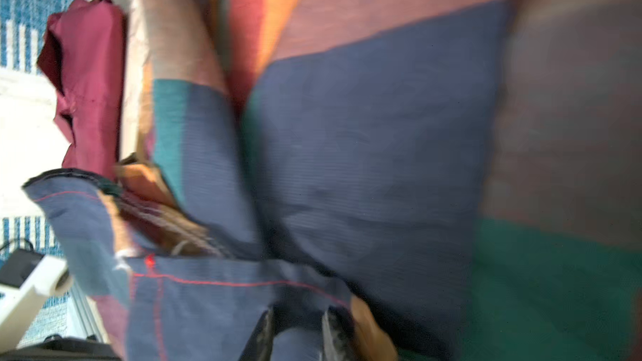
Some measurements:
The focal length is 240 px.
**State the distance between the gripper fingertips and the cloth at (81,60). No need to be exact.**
37cm

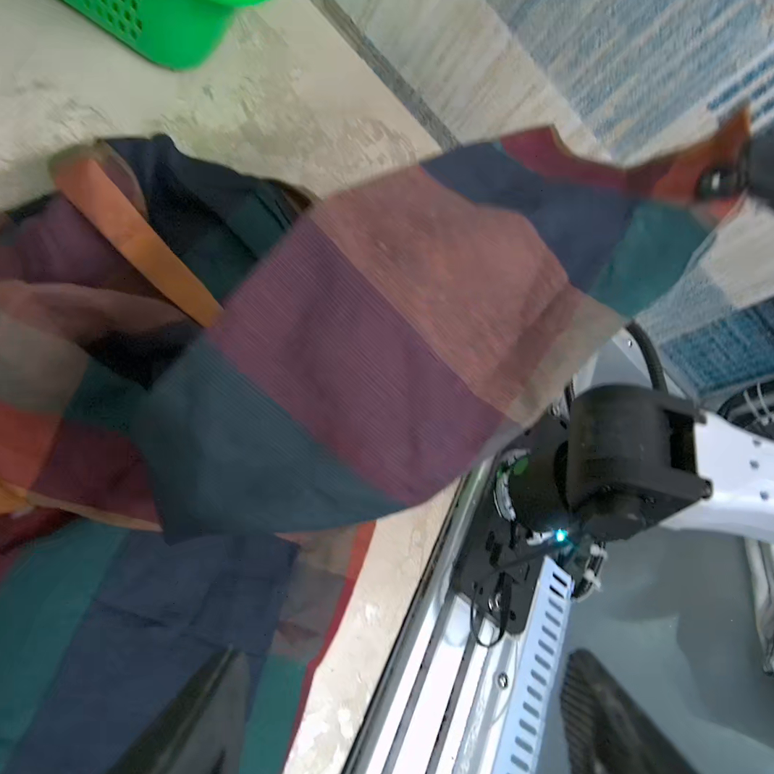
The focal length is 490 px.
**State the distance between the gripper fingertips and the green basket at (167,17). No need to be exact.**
38cm

